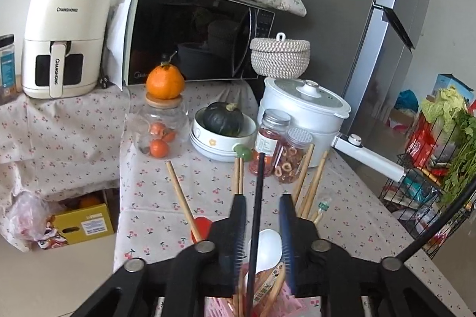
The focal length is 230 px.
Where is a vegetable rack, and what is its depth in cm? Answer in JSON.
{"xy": [453, 148], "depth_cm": 47.1}
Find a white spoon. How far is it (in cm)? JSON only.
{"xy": [268, 245], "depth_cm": 21.5}
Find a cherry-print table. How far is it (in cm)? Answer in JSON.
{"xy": [213, 182], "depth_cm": 47.4}
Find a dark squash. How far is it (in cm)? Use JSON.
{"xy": [225, 129], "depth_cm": 52.3}
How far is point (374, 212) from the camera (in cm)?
51.8
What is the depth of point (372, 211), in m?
0.519
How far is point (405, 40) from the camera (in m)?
0.948
